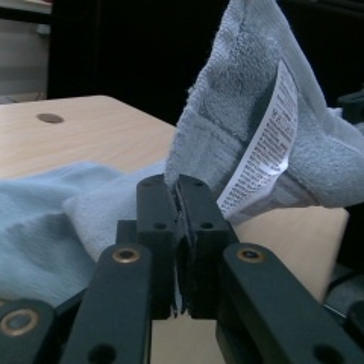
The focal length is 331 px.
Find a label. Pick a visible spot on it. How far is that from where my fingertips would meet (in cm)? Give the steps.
Where the fingertips would meet: pixel (166, 203), depth ≈ 11.4 cm
Label: pixel (263, 143), depth ≈ 14.3 cm
Ahead = object depth − fingertip depth = 14.3 − 11.4 = 2.9 cm
Right of the fingertips ≈ 4.5 cm
Down from the fingertips ≈ -2.4 cm
Distance = √(ahead² + right² + down²) = √(2.9² + 4.5² + (-2.4)²) = 5.9 cm
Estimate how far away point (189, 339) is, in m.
0.281
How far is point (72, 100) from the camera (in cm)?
74.2
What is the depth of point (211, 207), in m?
0.089
